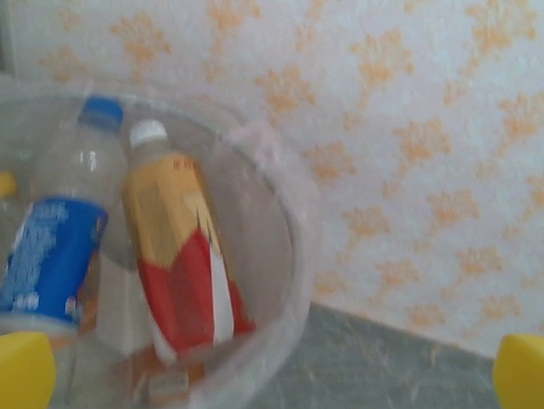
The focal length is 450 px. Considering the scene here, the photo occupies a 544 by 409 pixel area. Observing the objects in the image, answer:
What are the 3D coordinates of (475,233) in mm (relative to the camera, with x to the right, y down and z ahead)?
(228, 32, 499)

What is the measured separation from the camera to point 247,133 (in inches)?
13.74

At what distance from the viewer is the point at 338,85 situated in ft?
1.339

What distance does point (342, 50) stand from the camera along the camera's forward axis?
0.385 metres

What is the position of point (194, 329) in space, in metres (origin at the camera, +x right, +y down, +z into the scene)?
(-0.048, 0.077, 0.276)

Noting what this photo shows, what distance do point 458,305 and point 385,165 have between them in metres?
0.249

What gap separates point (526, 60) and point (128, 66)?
36.0cm

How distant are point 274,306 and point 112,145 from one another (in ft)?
0.569

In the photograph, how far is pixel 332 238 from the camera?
1.779 ft

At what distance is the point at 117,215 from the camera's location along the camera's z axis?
1.092ft

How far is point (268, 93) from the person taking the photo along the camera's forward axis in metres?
0.426

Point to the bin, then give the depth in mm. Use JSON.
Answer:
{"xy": [295, 214], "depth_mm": 311}

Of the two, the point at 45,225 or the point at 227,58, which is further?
the point at 227,58

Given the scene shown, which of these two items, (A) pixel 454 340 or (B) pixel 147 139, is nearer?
(B) pixel 147 139

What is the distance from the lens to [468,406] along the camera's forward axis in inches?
22.69

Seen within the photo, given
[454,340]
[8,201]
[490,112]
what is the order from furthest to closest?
[454,340]
[490,112]
[8,201]

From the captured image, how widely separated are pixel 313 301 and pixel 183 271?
1.194ft

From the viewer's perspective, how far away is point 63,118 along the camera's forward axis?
0.338 m
